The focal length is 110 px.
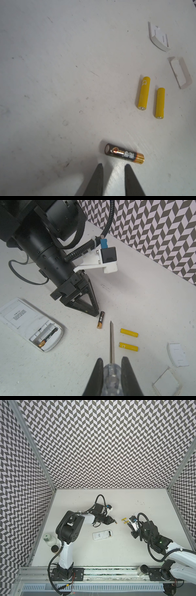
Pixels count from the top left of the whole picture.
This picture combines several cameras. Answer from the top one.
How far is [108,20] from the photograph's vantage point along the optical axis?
15.5 centimetres

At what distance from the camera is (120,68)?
0.140 m

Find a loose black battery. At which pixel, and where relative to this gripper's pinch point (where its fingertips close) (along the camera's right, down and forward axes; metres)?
(124,154), offset (0.014, -0.010, 0.008)

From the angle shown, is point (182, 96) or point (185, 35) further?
point (185, 35)

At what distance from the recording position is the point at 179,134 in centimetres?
15.6

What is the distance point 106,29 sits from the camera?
149 mm

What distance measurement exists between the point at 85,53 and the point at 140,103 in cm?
8.3

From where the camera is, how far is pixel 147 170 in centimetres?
11.3

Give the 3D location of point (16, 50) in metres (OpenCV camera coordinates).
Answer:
(-0.062, -0.034, 0.097)

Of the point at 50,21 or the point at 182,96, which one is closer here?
the point at 50,21

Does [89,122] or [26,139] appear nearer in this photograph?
[26,139]

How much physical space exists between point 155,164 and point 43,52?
0.161 metres

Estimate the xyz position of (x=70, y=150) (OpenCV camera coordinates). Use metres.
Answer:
(-0.022, 0.040, 0.090)

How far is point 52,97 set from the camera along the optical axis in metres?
0.097

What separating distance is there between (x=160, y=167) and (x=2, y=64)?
0.589 ft

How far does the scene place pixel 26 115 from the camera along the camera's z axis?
86 millimetres

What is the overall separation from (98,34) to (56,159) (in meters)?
0.131

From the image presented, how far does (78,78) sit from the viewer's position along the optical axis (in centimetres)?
11.2
